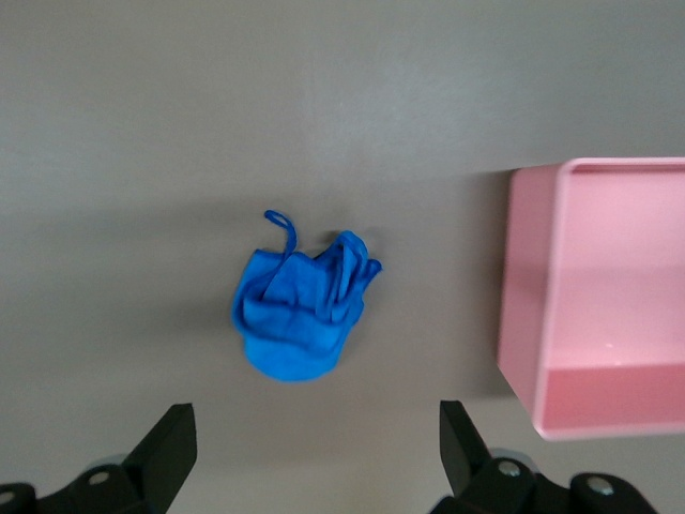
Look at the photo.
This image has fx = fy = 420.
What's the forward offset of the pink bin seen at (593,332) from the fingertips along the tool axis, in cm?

Roughly 27.7 centimeters ahead of the tips.

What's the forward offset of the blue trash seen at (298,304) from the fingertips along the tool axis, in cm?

Roughly 24.0 centimeters ahead of the tips.

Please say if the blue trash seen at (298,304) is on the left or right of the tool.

Left.

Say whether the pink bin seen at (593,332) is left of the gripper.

No.

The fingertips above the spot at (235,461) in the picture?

Yes.

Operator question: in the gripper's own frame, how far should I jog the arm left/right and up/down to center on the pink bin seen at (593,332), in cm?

Move the gripper 28.4 centimeters right and 5.3 centimeters down.

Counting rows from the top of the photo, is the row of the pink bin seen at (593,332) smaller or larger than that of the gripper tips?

The row number is smaller for the pink bin seen at (593,332).

